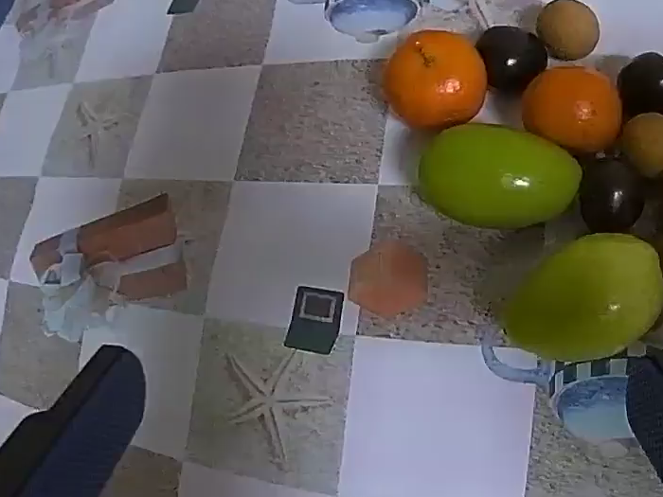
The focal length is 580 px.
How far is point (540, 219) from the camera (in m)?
0.194
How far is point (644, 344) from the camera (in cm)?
18.2
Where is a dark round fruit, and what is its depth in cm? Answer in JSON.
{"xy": [514, 54], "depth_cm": 21.9}
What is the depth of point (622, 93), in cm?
20.7
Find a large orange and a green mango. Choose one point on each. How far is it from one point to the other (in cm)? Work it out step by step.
Large orange: at (572, 105), depth ≈ 19.4 cm
Green mango: at (477, 173), depth ≈ 19.1 cm
Gap in the image plane ≈ 4.2 cm
Depth gap = 19.4 − 19.1 = 0.3 cm
Distance = √(gap in the image plane² + depth gap²) = √(4.2² + 0.3²) = 4.2 cm
